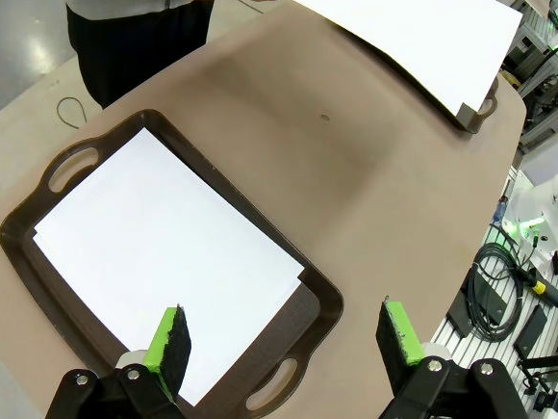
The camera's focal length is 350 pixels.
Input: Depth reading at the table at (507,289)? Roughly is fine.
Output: Approximately 718 mm
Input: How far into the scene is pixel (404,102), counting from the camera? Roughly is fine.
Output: Approximately 622 mm
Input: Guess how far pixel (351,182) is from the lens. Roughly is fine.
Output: Approximately 527 mm
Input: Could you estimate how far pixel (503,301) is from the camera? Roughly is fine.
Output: Approximately 693 mm
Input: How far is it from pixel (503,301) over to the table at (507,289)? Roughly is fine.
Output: Approximately 43 mm
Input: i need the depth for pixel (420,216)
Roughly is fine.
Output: Approximately 540 mm
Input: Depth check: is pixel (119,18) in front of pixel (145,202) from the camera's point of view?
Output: No
